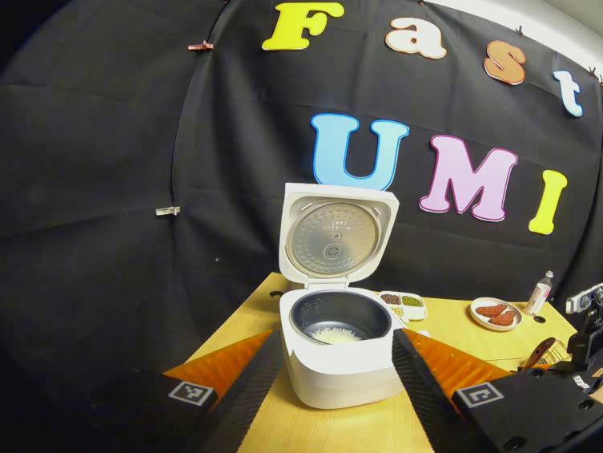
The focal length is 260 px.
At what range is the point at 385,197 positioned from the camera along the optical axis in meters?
0.48

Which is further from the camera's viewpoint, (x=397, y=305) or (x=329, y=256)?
(x=397, y=305)

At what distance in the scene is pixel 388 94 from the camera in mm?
711

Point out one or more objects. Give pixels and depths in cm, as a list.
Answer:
- open rice cooker (338, 325): 55.4 cm

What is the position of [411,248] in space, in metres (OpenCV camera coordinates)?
(0.382, 0.093, 0.837)

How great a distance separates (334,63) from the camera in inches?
28.06

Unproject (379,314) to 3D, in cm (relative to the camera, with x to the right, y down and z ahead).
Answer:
(15.7, 20.9, 48.4)

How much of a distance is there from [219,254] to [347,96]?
2.640ft

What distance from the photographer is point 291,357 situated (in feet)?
1.10

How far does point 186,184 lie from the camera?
878 millimetres

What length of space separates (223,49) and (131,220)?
2.579ft

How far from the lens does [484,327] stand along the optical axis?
588 millimetres

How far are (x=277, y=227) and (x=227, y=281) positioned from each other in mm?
344

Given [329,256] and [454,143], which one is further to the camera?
[454,143]

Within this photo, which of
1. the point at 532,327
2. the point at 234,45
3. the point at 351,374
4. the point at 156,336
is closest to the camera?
the point at 351,374

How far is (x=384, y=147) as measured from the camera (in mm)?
767

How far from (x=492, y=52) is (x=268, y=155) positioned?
1008 mm

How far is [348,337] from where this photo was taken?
1.694 ft
